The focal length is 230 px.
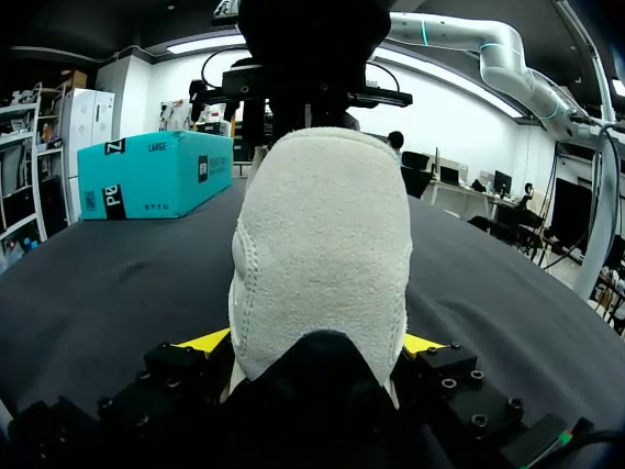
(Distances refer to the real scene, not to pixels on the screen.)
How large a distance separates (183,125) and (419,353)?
3.666 m

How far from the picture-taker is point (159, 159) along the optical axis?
0.316 metres

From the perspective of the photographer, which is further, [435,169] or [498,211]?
[435,169]

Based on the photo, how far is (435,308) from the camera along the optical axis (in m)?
0.181

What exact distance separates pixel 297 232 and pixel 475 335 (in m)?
0.178

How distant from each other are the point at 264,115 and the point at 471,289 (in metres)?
2.324

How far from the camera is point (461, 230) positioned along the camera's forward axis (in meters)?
0.449

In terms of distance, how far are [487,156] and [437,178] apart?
151.8cm

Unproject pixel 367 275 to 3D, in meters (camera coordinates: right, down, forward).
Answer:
(0.016, 0.012, 0.066)

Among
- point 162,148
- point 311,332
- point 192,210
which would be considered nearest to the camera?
point 311,332

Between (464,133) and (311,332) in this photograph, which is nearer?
(311,332)

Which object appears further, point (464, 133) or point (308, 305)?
point (464, 133)

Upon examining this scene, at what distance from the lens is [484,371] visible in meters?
0.106

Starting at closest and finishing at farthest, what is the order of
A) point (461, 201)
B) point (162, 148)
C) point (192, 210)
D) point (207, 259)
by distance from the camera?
point (207, 259), point (162, 148), point (192, 210), point (461, 201)

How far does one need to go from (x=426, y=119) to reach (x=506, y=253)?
350.6 cm

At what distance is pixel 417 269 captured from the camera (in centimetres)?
25.4

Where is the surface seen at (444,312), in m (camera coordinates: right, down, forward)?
(0.119, 0.069, 0.176)

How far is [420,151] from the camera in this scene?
3155 millimetres

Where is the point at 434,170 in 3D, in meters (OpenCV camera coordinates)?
(1.779, -0.950, 2.980)

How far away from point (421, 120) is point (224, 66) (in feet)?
9.986

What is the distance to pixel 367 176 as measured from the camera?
0.231 ft

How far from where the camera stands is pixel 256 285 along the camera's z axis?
6.7cm

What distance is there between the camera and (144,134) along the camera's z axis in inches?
11.66
